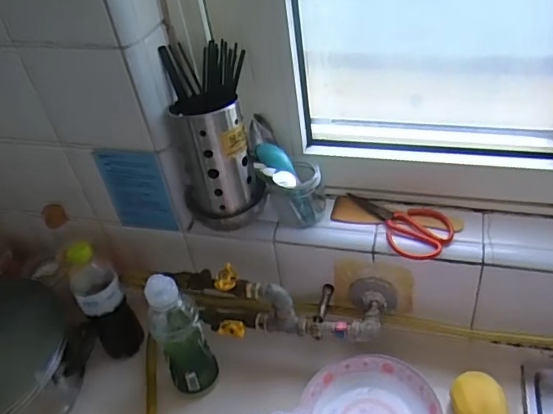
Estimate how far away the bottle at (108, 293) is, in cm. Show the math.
Edges: (75, 241), (128, 357)
Physical size ≈ 19.6 cm
Size in the image = √((128 − 75)² + (357 − 241)²) = 128 px
Focal length ≈ 520 px
Distance = focal length × physical size ÷ size in the image = 520 × 19.6 ÷ 128 = 79.6 cm
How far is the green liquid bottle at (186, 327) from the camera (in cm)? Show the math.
Edges: (156, 273), (200, 394)
Physical size ≈ 18.4 cm
Size in the image = √((200 − 156)² + (394 − 273)²) = 129 px
Distance = focal length × physical size ÷ size in the image = 520 × 18.4 ÷ 129 = 74.2 cm
